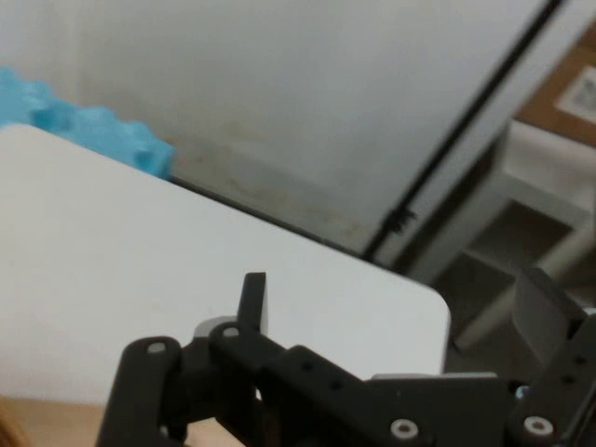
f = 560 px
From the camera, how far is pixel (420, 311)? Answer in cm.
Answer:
72.6 centimetres.
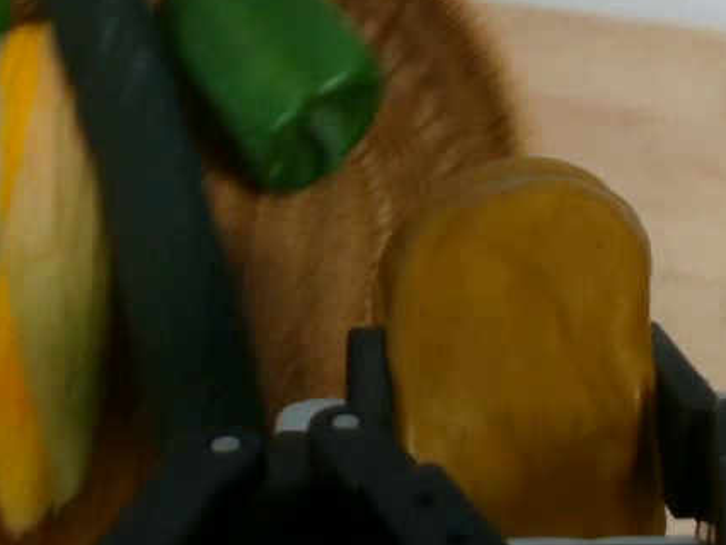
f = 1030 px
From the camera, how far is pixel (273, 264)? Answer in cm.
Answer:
42.2 centimetres.
